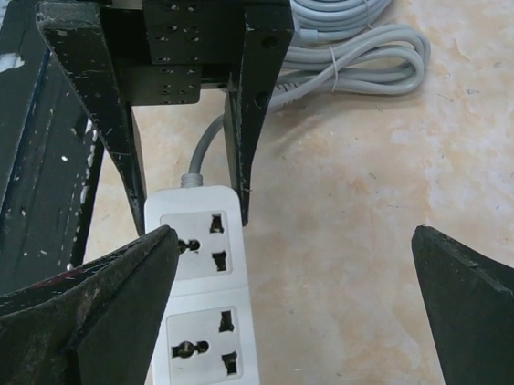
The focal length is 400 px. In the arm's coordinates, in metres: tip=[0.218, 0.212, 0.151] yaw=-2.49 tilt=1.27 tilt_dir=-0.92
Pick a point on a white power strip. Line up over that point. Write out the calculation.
White power strip: pixel (204, 357)
Going straight down, the gripper lands at: (304, 288)
Gap right in the image ≈ -0.044 m
Gap up in the image ≈ -0.043 m
Image right, in the arm's axes = (cos(yaw), sin(yaw)) = (cos(-2.49), sin(-2.49)) = (-0.795, -0.606)
Image up, in the arm's axes = (-sin(yaw), cos(yaw)) = (0.606, -0.795)
Move = gap right · image right + gap up · image up = -0.044 · (-0.795, -0.606) + (-0.043) · (0.606, -0.795) = (0.009, 0.061) m
Target = tip + move = (0.218, 0.212) + (0.009, 0.061) = (0.227, 0.273) m
Length of the move = √(0.009² + 0.061²) = 0.062 m
Lined up to begin with (within 0.02 m)? 0.062 ≥ 0.02, so no
